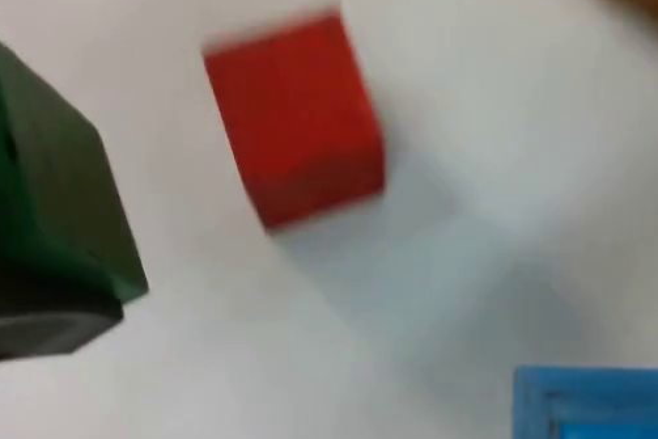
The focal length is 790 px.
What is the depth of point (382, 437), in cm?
30.9
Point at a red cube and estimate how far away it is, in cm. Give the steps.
Position in the image: (304, 130)
Edge pixels: (271, 34), (329, 207)
Apparent size = sqrt((329 - 271)^2 + (207 - 34)^2) = 182 px
Physical size ≈ 6.8 cm
Depth = focal length * physical size / apparent size = 790 * 6.8 / 182 = 29.5 cm
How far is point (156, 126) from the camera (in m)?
0.339
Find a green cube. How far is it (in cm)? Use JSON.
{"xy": [47, 205], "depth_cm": 16.2}
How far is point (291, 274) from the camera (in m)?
0.324
